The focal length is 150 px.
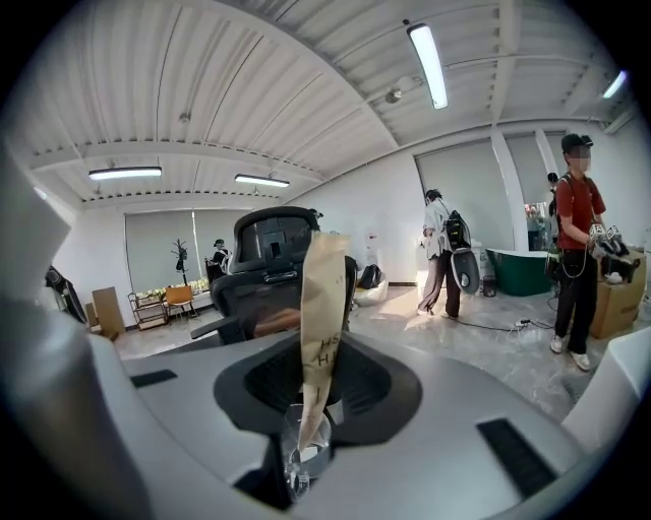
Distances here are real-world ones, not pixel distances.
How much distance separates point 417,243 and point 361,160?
2075 mm

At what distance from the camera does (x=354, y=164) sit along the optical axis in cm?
306.4

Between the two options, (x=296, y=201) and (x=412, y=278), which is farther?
(x=296, y=201)

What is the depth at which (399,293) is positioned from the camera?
8.738ft

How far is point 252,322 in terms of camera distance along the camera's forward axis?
17.89 inches

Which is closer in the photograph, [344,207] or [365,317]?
[365,317]

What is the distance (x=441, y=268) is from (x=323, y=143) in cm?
271.8

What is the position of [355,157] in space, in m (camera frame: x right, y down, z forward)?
(0.655, -2.173, 2.998)

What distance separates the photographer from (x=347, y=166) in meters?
3.177

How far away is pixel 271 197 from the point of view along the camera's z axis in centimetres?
432.5

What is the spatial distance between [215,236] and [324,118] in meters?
3.626

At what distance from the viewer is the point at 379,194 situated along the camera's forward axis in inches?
117.86

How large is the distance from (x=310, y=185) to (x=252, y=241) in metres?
3.911

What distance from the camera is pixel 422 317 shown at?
1679 millimetres

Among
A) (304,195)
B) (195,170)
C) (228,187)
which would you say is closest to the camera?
(195,170)

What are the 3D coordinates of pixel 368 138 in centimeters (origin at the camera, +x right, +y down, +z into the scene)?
(78.7, -216.5, 234.7)

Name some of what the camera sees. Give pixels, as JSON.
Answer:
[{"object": "tan paper wrapper", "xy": [321, 304]}, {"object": "clear glass cup", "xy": [306, 451]}]

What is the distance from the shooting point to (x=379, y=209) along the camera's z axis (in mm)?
3053
